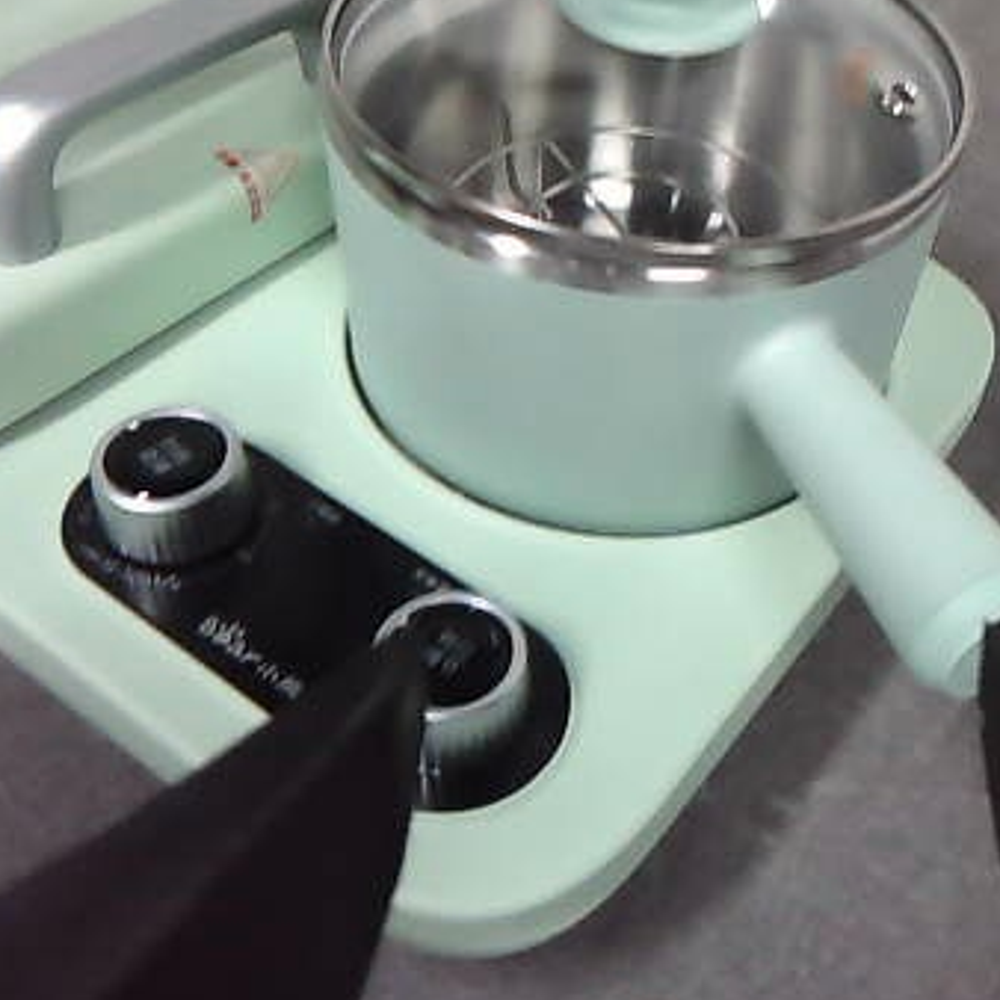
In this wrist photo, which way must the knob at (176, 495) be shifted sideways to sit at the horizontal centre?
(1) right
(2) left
(1) right

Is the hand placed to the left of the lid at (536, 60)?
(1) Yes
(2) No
(2) No

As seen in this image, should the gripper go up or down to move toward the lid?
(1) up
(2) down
(1) up

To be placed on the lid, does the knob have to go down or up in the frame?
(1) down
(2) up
(2) up

